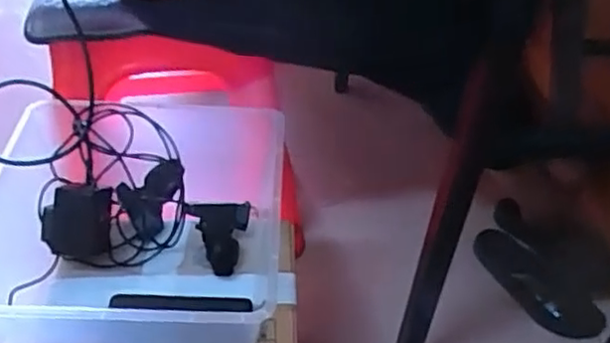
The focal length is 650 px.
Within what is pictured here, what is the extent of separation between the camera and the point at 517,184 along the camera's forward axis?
1344 mm

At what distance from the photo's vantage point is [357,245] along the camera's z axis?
1332 millimetres

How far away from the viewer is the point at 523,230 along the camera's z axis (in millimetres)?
1239

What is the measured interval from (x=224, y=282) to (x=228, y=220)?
8.4 cm

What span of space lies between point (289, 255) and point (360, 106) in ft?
2.664

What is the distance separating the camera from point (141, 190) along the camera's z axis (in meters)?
0.823

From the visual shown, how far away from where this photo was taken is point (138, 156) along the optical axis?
2.660 ft

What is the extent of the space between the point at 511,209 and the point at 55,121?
871 mm

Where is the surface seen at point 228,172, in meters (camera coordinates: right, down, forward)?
(-0.115, 0.002, 0.988)

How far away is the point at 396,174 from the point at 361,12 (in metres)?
1.054

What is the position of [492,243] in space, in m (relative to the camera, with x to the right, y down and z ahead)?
(0.348, 0.133, 1.187)

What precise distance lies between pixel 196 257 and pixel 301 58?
292 mm

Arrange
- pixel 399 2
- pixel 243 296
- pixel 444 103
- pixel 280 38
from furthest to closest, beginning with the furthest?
1. pixel 444 103
2. pixel 280 38
3. pixel 243 296
4. pixel 399 2

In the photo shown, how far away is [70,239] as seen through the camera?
76.7cm

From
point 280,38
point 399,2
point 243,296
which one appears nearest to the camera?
point 399,2

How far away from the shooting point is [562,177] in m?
1.354

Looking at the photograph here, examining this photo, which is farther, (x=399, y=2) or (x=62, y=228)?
(x=62, y=228)

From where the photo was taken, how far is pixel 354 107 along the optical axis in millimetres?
1604

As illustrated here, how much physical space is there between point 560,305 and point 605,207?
1.004 ft

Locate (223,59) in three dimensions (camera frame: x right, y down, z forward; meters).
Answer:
(-0.114, -0.156, 0.906)

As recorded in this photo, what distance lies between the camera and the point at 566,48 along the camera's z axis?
2.110ft

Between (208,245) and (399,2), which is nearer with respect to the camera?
(399,2)

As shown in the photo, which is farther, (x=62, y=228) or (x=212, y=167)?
(x=212, y=167)
